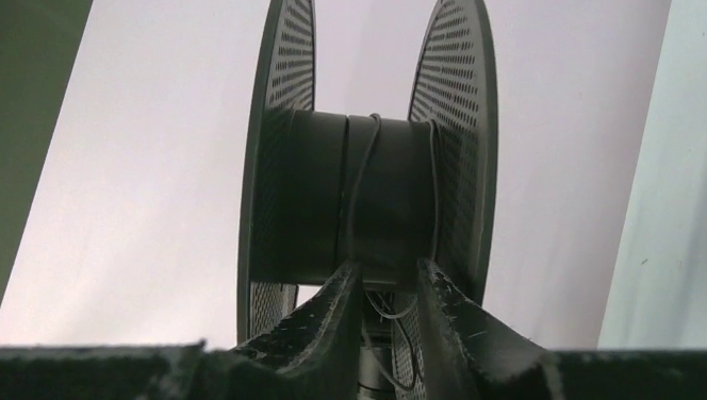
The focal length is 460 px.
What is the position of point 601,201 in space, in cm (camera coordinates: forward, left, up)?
(65.5, -37.1, -0.2)

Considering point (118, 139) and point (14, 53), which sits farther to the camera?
point (14, 53)

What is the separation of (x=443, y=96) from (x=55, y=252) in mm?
805

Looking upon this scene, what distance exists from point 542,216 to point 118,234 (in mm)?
673

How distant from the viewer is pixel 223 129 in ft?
2.503

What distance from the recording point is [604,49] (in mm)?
693

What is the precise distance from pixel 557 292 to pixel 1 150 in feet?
5.656

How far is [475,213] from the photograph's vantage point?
142mm

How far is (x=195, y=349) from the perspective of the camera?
1.40 inches

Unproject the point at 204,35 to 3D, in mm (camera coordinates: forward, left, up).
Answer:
(795, 245, 273)

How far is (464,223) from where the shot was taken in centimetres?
15.1

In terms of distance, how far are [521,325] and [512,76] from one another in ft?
1.268

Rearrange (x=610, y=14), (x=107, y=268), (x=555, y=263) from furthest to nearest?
1. (x=107, y=268)
2. (x=610, y=14)
3. (x=555, y=263)

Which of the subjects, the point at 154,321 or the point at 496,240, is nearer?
the point at 496,240

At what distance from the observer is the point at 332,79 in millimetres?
766

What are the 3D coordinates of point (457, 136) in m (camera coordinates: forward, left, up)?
(0.169, -0.039, 0.023)

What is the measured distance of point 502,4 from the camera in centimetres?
73.5

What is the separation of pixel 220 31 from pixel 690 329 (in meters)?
0.771

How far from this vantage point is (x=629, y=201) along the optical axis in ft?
1.984

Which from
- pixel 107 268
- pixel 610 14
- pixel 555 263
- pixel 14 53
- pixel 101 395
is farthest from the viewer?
pixel 14 53

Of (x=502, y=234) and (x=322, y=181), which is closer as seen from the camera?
(x=322, y=181)

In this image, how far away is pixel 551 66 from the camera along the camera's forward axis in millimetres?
705

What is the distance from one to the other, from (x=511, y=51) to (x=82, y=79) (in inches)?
28.46
